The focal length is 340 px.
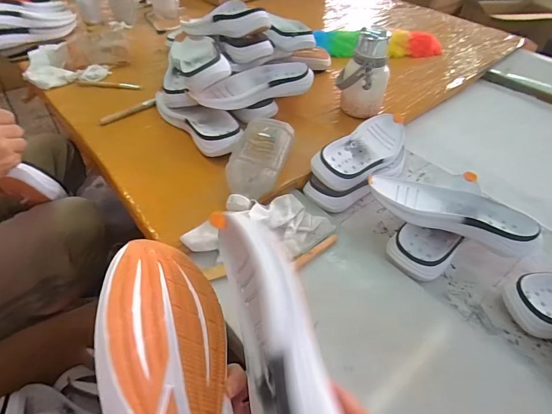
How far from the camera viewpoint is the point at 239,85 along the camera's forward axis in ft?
2.44

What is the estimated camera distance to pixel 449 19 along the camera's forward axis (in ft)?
3.69

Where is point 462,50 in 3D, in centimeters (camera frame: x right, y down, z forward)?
(57.2, -47.7, 100.2)

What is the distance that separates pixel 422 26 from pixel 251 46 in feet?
2.47

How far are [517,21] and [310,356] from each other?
7.729 ft

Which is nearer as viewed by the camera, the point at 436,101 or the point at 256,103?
the point at 256,103

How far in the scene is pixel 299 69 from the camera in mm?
774

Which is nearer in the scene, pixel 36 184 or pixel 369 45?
pixel 36 184

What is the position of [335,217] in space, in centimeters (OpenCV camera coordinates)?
(10.9, 1.9, 60.8)

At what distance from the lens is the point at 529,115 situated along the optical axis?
0.90 m

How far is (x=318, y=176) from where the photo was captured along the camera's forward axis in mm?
627

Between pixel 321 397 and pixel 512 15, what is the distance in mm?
2364

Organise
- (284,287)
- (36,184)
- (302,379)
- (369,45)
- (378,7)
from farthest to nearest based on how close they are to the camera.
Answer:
(378,7), (369,45), (36,184), (284,287), (302,379)

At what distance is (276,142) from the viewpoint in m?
0.62

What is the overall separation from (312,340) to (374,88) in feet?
2.05

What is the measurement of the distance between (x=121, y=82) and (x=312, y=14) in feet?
3.44

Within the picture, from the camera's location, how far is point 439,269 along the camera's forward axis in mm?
517

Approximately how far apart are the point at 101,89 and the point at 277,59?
0.44 metres

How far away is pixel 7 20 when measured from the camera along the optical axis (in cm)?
99.8

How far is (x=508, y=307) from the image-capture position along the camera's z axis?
483mm

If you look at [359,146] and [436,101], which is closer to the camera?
[359,146]

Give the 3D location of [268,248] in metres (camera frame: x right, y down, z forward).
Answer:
(-0.006, 0.036, 0.297)

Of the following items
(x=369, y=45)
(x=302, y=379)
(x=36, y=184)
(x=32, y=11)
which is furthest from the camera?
(x=32, y=11)
